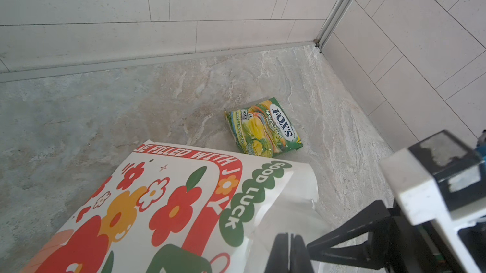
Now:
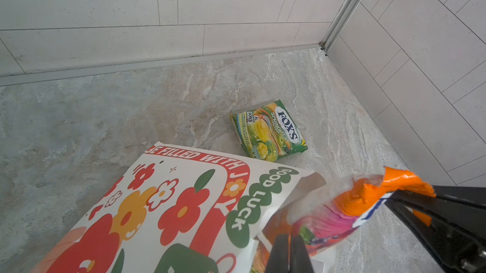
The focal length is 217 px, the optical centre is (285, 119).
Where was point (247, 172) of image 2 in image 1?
[239, 168]
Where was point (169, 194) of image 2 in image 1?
[160, 193]
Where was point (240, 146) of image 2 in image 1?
[235, 144]
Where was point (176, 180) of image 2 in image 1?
[167, 179]
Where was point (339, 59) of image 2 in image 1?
[334, 56]
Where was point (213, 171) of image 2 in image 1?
[205, 168]
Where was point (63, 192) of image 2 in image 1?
[52, 193]
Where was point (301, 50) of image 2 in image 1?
[295, 47]
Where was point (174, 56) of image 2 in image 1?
[166, 53]
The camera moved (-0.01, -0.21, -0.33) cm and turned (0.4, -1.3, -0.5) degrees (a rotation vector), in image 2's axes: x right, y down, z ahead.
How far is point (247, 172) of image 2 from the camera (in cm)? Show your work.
In image 1: (239, 168)
Lens distortion: small
Without the rotation = (239, 168) rotated by (-0.4, 1.3, 0.5) degrees = (244, 169)
Shift in x = 244 - 247 = -3 px, too small to triangulate
Depth by eye ≈ 16.6 cm
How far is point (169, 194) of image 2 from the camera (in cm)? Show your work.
In image 1: (160, 193)
Lens distortion: small, but non-square pixels can throw off triangulation
Depth by eye ≈ 17.1 cm
